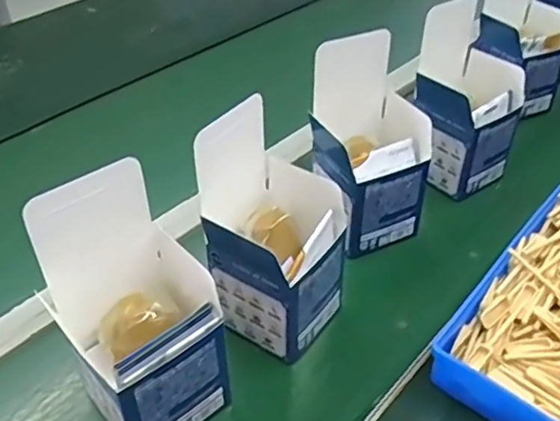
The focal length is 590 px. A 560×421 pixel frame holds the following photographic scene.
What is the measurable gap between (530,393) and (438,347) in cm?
7.1

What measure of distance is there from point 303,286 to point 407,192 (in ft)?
0.544

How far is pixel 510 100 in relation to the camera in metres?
0.612

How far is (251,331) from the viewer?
18.99 inches

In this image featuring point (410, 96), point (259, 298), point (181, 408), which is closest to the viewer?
point (181, 408)

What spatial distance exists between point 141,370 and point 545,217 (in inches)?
15.53

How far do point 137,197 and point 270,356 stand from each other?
17.6 centimetres

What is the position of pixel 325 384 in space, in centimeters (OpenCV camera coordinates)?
(3.7, 14.1, 47.9)

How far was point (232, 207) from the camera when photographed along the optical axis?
462 mm

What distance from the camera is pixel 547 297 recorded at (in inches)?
18.84

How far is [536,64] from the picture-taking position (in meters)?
0.721

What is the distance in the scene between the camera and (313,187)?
47.0 centimetres

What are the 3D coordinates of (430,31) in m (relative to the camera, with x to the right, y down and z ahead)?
(0.149, -0.178, 0.588)

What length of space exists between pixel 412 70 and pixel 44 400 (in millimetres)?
451

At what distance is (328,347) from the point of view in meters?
0.506

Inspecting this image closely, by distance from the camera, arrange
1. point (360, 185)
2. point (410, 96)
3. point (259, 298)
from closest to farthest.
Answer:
point (259, 298) < point (360, 185) < point (410, 96)

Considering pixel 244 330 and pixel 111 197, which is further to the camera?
pixel 244 330

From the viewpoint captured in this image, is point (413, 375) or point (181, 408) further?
point (413, 375)

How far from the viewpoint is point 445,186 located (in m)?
0.638

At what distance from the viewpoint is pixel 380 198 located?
53.5 centimetres

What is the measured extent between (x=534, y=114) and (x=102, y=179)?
0.616 metres

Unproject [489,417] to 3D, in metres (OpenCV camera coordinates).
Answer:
(0.151, 0.149, 0.426)

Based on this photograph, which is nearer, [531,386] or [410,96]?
[531,386]
